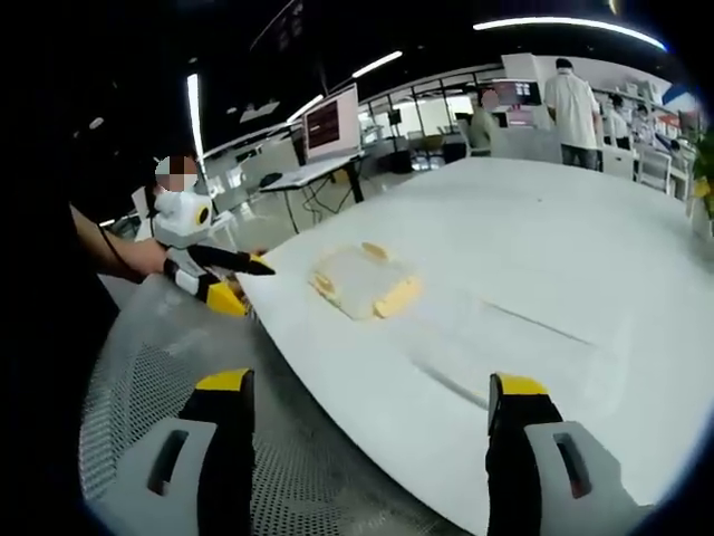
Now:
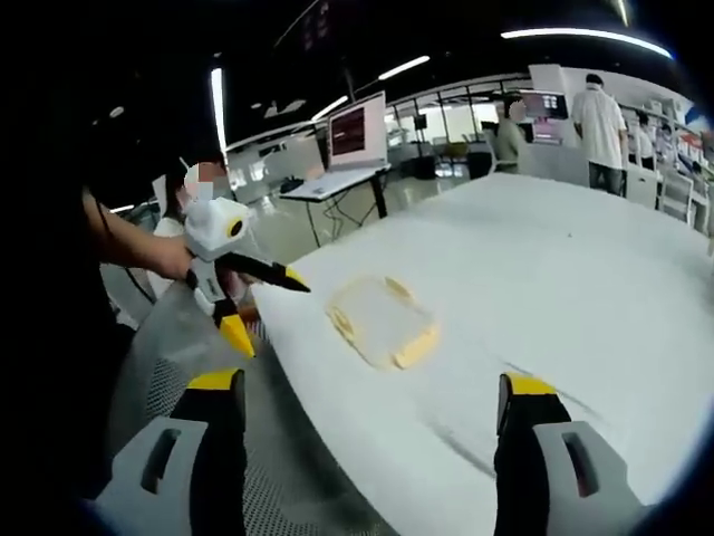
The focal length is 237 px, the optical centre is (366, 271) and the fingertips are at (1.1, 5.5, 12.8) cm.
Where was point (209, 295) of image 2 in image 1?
[191, 271]
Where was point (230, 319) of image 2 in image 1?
[217, 286]
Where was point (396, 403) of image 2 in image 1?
[380, 348]
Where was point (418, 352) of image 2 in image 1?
[399, 302]
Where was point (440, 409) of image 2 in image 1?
[424, 348]
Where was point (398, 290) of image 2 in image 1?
[376, 253]
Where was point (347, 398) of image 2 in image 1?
[332, 349]
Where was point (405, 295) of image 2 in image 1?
[383, 257]
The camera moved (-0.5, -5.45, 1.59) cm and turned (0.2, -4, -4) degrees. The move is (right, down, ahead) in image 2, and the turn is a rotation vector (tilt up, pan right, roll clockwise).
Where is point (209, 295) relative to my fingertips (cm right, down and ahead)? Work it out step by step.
Same point in image 1: (191, 271)
Lens distortion: too large to triangulate
Estimated depth ≈ 21.9 cm
Right of the camera ≈ -17.3 cm
Down from the camera ≈ 2.6 cm
From the fingertips = (right, down, depth) - fingertips = (-17.3, 2.6, 21.9) - (1.1, 5.5, 12.8) = (-18.4, -2.9, 9.1) cm
Between the fingers? no
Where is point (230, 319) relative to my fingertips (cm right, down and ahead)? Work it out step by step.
Same point in image 1: (217, 286)
Lens distortion: too large to triangulate
Estimated depth ≈ 21.3 cm
Right of the camera ≈ -14.0 cm
Down from the camera ≈ 5.0 cm
From the fingertips = (right, down, depth) - fingertips = (-14.0, 5.0, 21.3) - (1.1, 5.5, 12.8) = (-15.1, -0.5, 8.5) cm
Between the fingers? no
